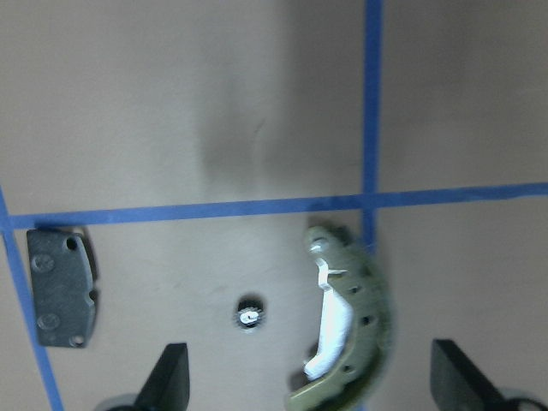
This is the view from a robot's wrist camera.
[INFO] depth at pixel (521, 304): 309mm
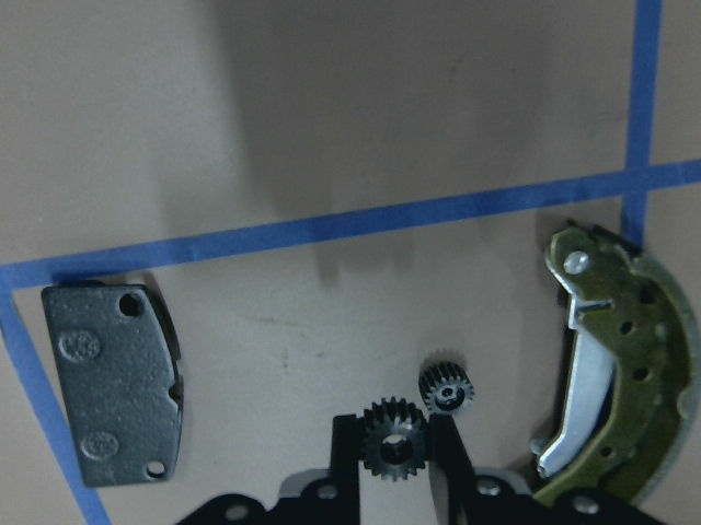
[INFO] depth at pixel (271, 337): 201mm
